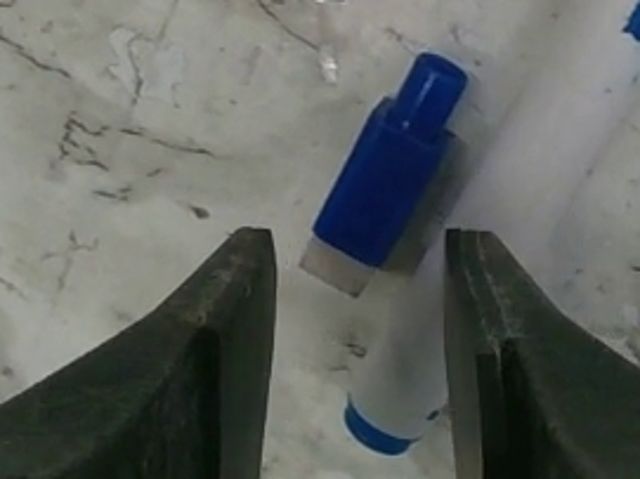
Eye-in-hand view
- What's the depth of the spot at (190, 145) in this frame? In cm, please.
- The range from the camera to the spot at (190, 145) is 17.7 cm.
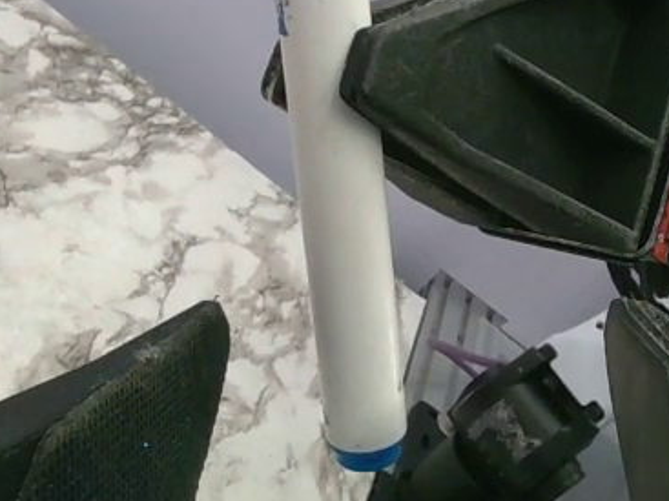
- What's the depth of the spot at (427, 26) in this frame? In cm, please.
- The range from the camera to the spot at (427, 26) is 13.1 cm.
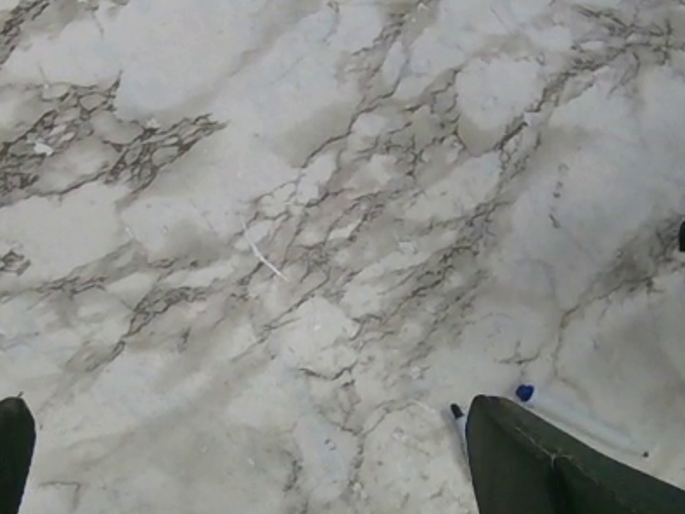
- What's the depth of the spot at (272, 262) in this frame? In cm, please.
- The range from the camera to the spot at (272, 262) is 37.9 cm.
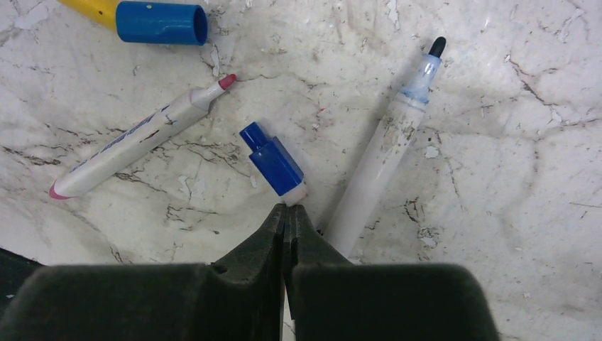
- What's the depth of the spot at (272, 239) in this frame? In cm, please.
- The range from the camera to the spot at (272, 239) is 9.7 cm.
